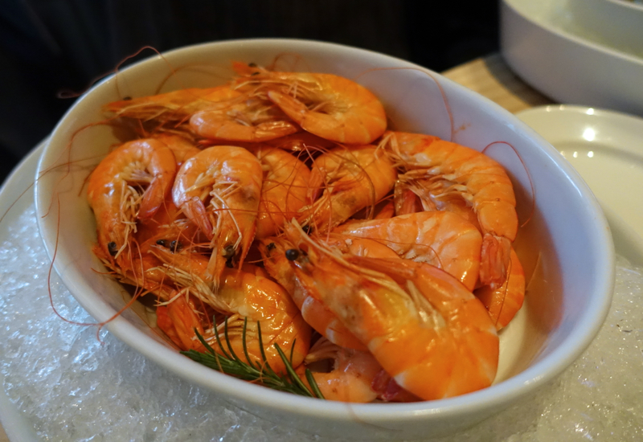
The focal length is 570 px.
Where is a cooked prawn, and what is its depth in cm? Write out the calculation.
Location: (410, 321)
Edges: (302, 250), (493, 375)
Size in the image = √((493 − 302)² + (375 − 250)²) = 228 px
Physical size ≈ 8.0 cm
Distance = focal length × physical size / size in the image = 570 × 8.0 / 228 = 20.0 cm
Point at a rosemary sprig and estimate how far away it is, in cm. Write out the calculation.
Location: (255, 366)
Edges: (181, 352), (322, 395)
Size in the image = √((322 − 181)² + (395 − 352)²) = 147 px
Physical size ≈ 5.5 cm
Distance = focal length × physical size / size in the image = 570 × 5.5 / 147 = 21.3 cm
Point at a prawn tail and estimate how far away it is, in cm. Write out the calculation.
Location: (494, 260)
Edges: (492, 288), (496, 235)
Size in the image = √((496 − 492)² + (288 − 235)²) = 53 px
Physical size ≈ 2.1 cm
Distance = focal length × physical size / size in the image = 570 × 2.1 / 53 = 22.6 cm
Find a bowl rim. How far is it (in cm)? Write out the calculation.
Location: (376, 412)
Edges: (43, 235), (589, 340)
Size in the image = √((589 − 43)² + (340 − 235)²) = 556 px
Physical size ≈ 17.7 cm
Distance = focal length × physical size / size in the image = 570 × 17.7 / 556 = 18.1 cm
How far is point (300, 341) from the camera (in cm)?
22.9
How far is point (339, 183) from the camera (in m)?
0.27
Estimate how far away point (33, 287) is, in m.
0.27
